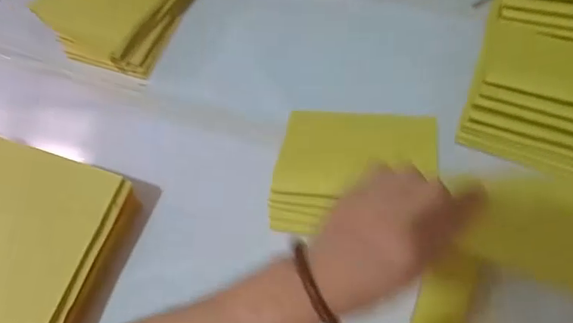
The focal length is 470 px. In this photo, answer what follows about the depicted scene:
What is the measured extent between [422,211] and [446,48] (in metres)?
0.43

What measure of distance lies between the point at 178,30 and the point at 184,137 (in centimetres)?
15.0

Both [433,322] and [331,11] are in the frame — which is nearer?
[433,322]

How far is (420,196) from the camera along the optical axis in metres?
0.28

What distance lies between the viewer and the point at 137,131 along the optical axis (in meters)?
0.61

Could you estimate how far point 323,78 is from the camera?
2.216 feet

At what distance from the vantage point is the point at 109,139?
605 millimetres

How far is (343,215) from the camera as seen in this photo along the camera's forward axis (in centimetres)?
29.2

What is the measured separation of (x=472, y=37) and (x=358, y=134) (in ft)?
0.80

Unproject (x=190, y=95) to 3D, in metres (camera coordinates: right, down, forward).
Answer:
(-0.129, -0.090, 0.640)

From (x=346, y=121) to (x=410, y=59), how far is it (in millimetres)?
198

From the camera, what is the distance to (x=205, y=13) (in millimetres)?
652

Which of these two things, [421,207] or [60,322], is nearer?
[421,207]

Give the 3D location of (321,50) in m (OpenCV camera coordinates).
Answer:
(0.051, -0.163, 0.678)

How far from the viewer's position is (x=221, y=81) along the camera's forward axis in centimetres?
65.5

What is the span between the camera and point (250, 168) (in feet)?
2.14

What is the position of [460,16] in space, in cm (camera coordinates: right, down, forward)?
(24.0, -20.1, 63.0)

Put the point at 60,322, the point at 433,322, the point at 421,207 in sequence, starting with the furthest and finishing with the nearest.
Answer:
the point at 60,322 > the point at 433,322 > the point at 421,207

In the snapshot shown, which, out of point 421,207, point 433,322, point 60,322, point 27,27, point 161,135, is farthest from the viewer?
point 27,27

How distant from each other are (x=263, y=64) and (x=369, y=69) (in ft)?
0.50

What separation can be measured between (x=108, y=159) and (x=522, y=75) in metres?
0.51

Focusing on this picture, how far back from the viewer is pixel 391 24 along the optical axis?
2.181 ft
